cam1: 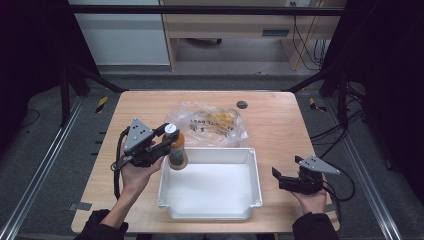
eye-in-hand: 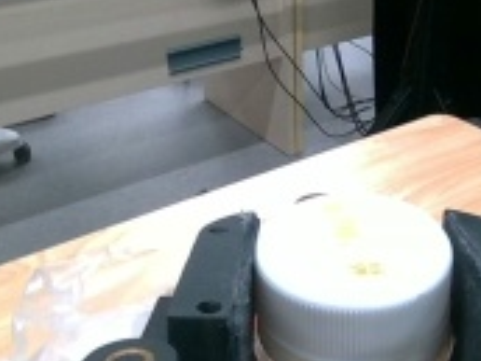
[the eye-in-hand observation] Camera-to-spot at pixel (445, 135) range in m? 0.68
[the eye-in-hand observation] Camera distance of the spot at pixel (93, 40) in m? 1.48
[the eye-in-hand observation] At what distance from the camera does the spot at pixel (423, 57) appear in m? 1.53
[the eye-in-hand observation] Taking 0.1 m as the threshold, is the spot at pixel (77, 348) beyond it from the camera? yes
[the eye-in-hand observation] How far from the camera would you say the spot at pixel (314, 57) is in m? 1.86
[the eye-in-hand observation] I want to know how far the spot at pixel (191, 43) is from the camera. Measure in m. 1.60
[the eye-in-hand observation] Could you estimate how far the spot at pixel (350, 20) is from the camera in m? 1.81
